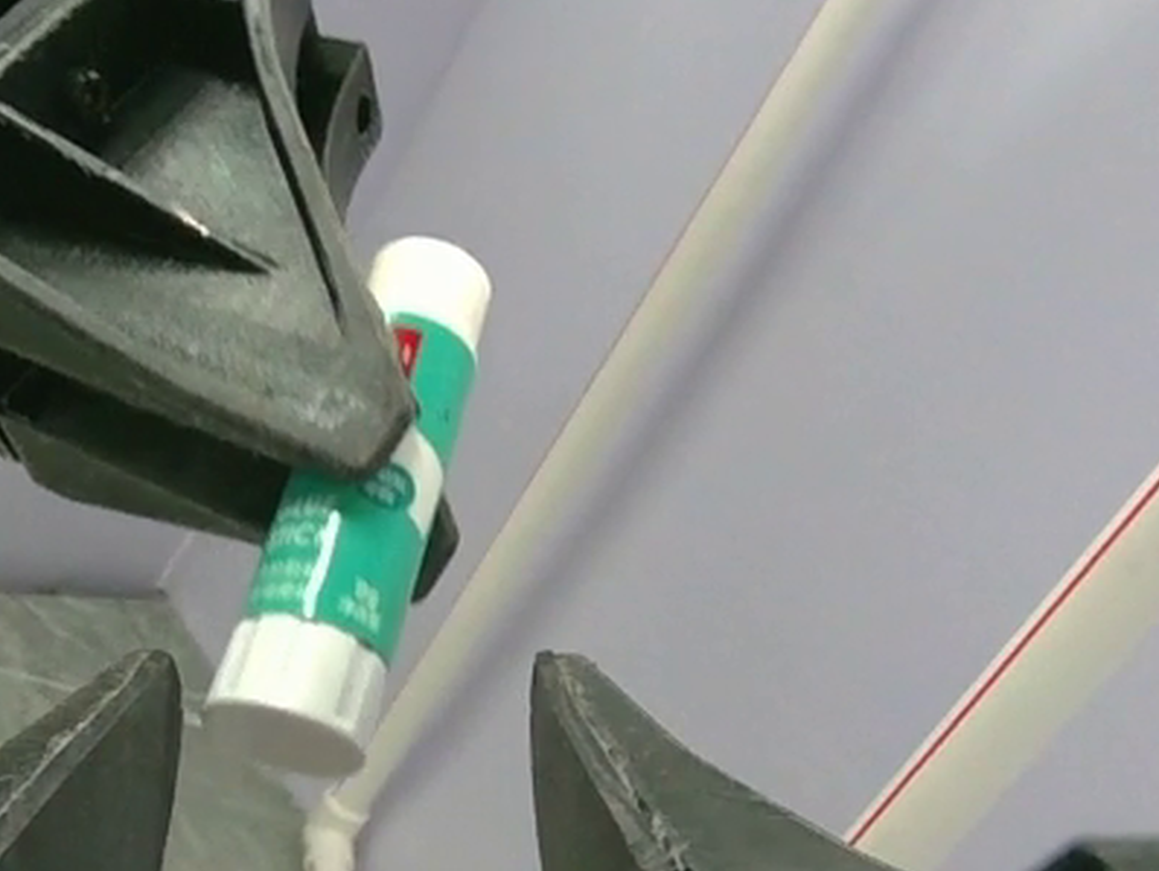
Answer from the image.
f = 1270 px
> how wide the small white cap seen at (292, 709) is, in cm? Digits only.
1.9
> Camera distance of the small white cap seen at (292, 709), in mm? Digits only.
141
